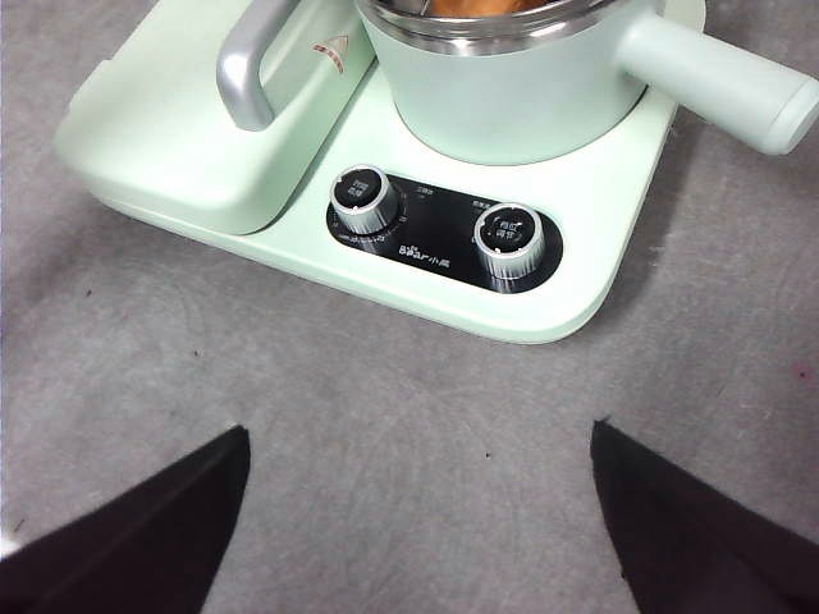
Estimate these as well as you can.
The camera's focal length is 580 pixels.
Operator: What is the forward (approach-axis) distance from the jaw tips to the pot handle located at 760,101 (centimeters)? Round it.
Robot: Estimated 14 centimeters.
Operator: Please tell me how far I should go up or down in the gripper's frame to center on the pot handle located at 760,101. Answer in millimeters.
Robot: Move the gripper 64 millimeters up.
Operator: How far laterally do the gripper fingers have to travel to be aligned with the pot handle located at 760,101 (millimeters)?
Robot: I'd say 137 millimeters to the right.
